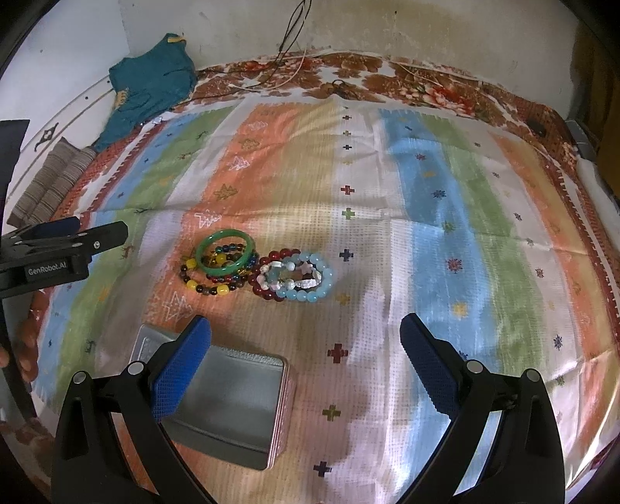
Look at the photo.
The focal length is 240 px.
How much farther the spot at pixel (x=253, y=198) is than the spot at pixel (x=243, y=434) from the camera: 0.162 m.
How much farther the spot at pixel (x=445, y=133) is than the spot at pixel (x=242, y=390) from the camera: 0.241 m.
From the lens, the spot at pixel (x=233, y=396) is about 0.193 m away.
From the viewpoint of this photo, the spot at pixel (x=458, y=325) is 0.221 m away.
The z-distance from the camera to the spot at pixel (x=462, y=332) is 0.216 m.
